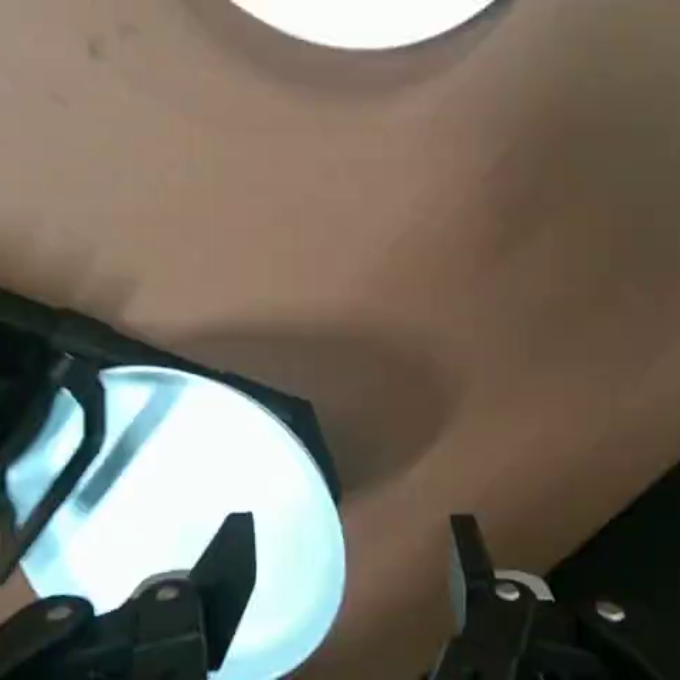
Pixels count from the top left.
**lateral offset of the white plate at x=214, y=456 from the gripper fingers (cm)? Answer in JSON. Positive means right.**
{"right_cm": -8.4}

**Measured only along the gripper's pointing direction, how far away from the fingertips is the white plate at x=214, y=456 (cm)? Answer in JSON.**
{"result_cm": 14.0}

